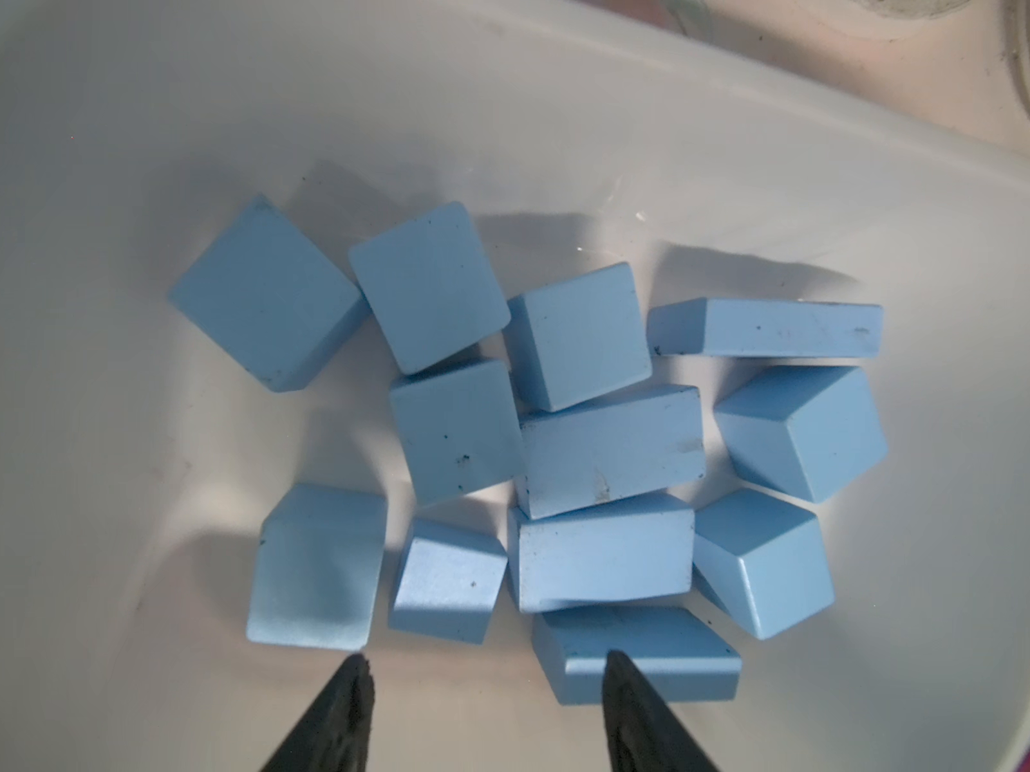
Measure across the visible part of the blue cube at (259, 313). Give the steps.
True size ≈ 3.0 cm
Opposite edges: (225, 350), (319, 250)
Size in pixels = √((319 - 225)² + (350 - 250)²) = 137 px
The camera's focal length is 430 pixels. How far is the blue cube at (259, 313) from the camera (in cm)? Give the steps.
Depth = focal length × true size / size in pixels = 430 × 3.0 / 137 = 9.4 cm
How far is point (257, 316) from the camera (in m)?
0.097
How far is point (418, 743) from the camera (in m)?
0.153
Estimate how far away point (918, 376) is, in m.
0.148
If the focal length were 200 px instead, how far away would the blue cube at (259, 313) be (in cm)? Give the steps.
Depth = focal length × true size / size in pixels = 200 × 3.0 / 137 = 4.4 cm
